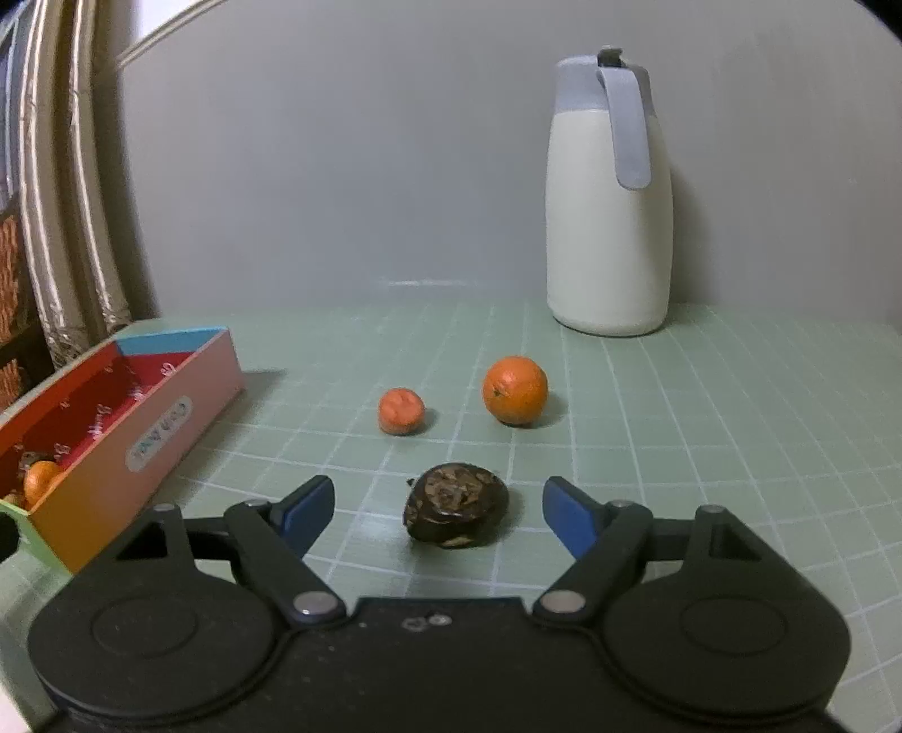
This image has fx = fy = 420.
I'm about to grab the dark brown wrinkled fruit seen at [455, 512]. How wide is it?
43 millimetres

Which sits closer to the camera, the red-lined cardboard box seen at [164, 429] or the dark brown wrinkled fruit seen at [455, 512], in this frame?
The dark brown wrinkled fruit

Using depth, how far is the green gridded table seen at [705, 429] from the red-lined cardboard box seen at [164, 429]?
362 millimetres

